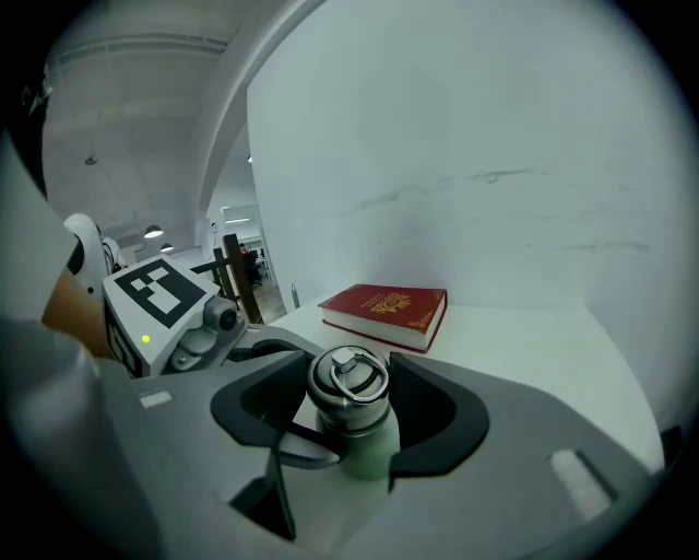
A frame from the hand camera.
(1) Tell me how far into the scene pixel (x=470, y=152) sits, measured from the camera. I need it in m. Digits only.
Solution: 0.247
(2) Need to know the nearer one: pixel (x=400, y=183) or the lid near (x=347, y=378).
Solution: lid near (x=347, y=378)
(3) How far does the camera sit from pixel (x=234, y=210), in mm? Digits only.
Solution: 3856
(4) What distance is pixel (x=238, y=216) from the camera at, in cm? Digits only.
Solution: 398.5
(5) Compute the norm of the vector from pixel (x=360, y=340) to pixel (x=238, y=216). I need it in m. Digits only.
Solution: 5.200
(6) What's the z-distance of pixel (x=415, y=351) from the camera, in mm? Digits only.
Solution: 262
